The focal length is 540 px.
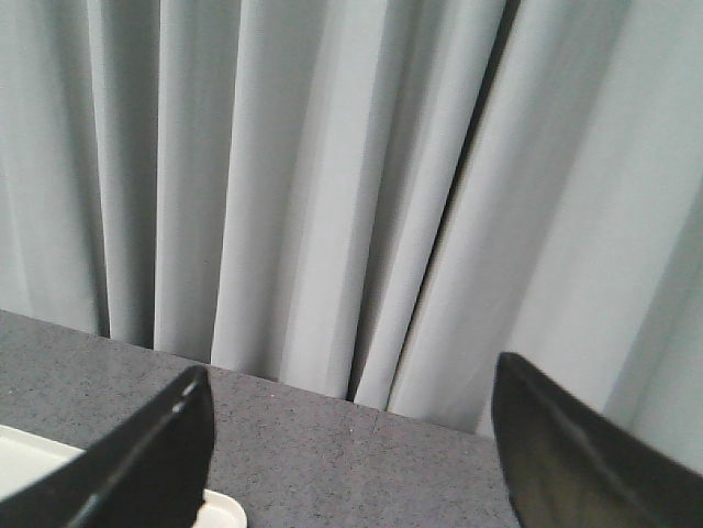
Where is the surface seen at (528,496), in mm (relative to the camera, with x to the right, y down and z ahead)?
(32, 43, 96)

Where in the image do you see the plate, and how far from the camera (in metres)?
(34, 461), 0.521 metres

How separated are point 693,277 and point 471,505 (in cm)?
34.0

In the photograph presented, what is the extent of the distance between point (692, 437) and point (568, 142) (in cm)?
38.4

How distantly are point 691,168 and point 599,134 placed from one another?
3.55 inches

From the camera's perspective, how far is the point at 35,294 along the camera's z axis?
2.400 ft

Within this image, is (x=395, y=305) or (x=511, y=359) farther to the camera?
(x=395, y=305)

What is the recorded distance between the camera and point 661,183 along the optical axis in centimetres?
53.8

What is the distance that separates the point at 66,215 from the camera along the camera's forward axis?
2.241 ft

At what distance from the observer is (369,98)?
541 millimetres

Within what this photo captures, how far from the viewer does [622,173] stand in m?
0.56

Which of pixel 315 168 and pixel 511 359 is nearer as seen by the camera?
pixel 511 359

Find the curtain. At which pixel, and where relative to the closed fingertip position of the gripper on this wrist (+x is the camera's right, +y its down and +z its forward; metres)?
(330, 187), offset (-0.023, -0.103, 0.484)

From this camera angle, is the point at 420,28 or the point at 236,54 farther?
the point at 236,54

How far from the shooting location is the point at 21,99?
62.3 cm

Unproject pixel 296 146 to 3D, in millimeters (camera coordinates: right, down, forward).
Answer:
(-60, -120, 620)

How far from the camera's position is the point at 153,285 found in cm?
74.1

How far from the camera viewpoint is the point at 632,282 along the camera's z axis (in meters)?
0.57

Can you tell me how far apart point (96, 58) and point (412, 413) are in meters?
0.55
